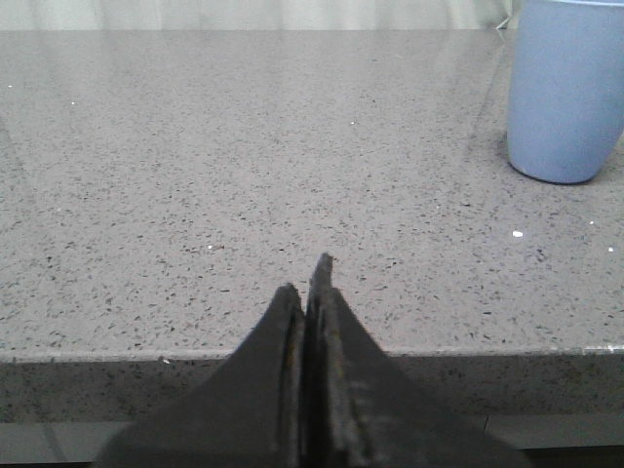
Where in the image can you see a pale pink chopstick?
Not in the image
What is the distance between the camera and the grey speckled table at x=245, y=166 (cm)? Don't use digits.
Thirty-two centimetres
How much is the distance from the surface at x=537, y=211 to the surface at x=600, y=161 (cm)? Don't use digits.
Six centimetres
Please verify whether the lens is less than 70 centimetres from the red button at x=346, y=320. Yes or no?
Not in the image
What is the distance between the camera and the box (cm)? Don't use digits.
Not in this picture
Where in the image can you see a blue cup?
x=565, y=93
